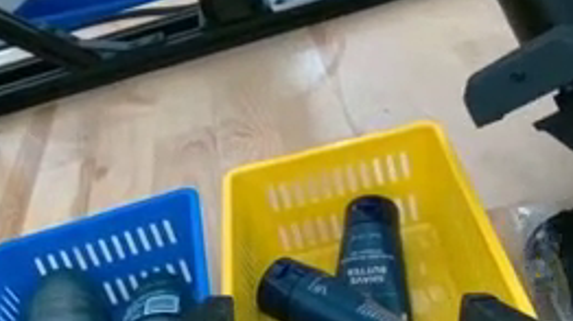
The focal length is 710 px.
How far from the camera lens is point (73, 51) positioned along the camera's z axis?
627mm

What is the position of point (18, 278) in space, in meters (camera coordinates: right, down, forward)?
(-0.136, 0.060, 0.355)

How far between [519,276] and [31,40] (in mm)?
458

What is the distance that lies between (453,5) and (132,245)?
36.2cm

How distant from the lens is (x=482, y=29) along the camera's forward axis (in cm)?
55.2

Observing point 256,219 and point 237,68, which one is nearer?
point 256,219

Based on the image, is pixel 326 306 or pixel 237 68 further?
pixel 237 68

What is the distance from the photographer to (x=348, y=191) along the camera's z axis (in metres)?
0.366

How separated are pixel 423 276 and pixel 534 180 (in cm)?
9.4

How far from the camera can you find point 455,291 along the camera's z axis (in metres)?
0.331

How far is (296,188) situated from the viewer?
1.201 feet

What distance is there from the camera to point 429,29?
1.883ft

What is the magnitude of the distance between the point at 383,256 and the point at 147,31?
423 millimetres

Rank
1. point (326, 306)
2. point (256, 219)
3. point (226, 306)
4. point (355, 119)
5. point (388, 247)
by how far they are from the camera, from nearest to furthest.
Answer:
1. point (226, 306)
2. point (326, 306)
3. point (388, 247)
4. point (256, 219)
5. point (355, 119)

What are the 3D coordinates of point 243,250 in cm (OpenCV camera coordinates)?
(-2.0, 4.2, 32.8)

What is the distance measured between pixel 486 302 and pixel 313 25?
1.811 ft

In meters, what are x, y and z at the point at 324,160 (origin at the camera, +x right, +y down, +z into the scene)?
(0.019, 0.000, 0.361)

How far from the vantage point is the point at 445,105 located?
47.4cm

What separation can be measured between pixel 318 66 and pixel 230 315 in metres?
0.478

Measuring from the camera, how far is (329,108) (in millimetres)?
509

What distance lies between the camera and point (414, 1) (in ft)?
2.051

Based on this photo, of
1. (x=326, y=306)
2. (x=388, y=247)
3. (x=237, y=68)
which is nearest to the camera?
(x=326, y=306)
